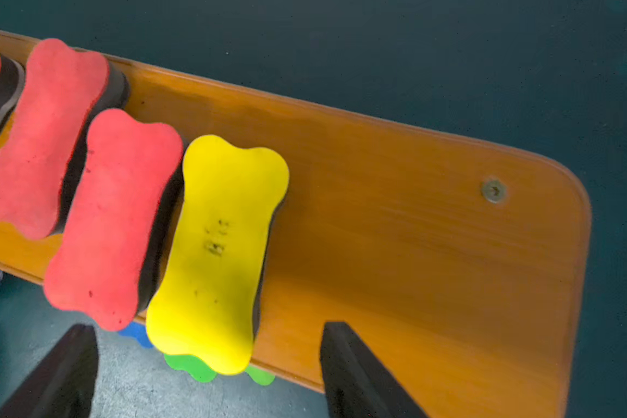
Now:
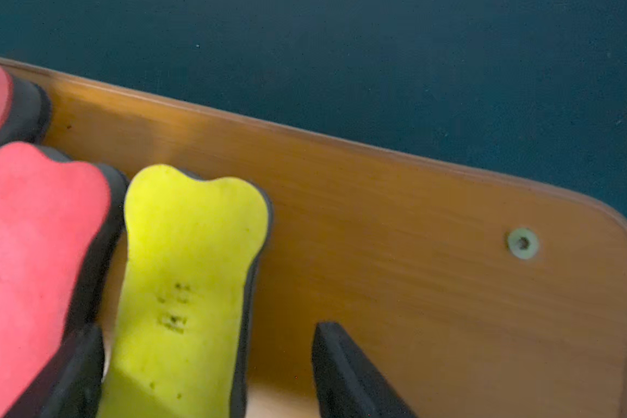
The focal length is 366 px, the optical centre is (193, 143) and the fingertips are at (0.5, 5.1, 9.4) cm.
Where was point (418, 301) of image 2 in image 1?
[408, 235]
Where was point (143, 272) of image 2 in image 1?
[195, 211]
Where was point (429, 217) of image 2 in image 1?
[419, 172]
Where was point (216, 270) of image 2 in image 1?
[249, 212]
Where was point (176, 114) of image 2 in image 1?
[226, 94]
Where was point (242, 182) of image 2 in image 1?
[270, 150]
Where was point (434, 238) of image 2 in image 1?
[423, 187]
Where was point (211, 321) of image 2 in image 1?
[243, 248]
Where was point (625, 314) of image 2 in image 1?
[573, 245]
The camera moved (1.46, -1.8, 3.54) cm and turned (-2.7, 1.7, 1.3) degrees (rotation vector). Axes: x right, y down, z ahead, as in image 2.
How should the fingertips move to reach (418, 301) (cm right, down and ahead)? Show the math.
Match in image 1: (408, 235)
Lens distortion: small
Without the rotation = (408, 235) rotated by (2.7, -1.7, -1.3) degrees = (393, 211)
Shift in y = 211 - 301 = -90 px
Pixels from centre = 211 - 143 = 68 px
Depth = (focal length * move down - pixels from centre * move ahead) / shift = (366 * (-1.8) - 68 * 3.54) / (-90) = (-658.8 - 240.72) / (-90) = -899.52 / (-90) = 10.0 cm
Right of the camera ~ 6.1 cm
Down from the camera ~ 4.0 cm
Offset = (right, down, depth) - fingertips = (6.1, 4.0, 10.0) - (0.5, 5.1, 9.4) = (5.6, -1.1, 0.6) cm
Between the fingers? no
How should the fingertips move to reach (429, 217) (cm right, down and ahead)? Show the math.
Match in image 1: (419, 172)
Lens distortion: small
Without the rotation = (419, 172) rotated by (2.7, -1.7, -1.3) degrees = (404, 149)
Shift in y = 149 - 217 = -68 px
Pixels from centre = 149 - 143 = 6 px
Depth = (focal length * move down - pixels from centre * move ahead) / shift = (366 * (-1.8) - 6 * 3.54) / (-68) = (-658.8 - 21.24) / (-68) = -680.04 / (-68) = 10.0 cm
Right of the camera = (x - centre x) * depth / focal length = (429 - 193) * 10.0 / 366 = 6.4 cm
Down from the camera = (y - centre y) * depth / focal length = (217 - 143) * 10.0 / 366 = 2.0 cm
Offset = (right, down, depth) - fingertips = (6.4, 2.0, 10.0) - (0.5, 5.1, 9.4) = (5.9, -3.1, 0.6) cm
Between the fingers? no
